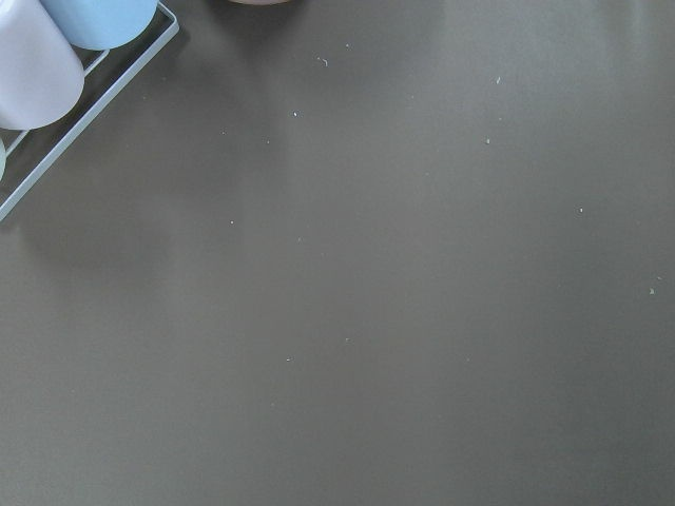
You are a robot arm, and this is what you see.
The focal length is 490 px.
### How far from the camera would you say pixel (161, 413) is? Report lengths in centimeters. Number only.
40.8

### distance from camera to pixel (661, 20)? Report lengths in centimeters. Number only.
49.3

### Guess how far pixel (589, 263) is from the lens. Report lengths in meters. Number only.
0.472

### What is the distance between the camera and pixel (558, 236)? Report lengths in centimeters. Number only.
46.8

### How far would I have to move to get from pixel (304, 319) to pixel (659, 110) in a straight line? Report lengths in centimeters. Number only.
41.0

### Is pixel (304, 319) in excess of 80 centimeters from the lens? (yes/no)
No

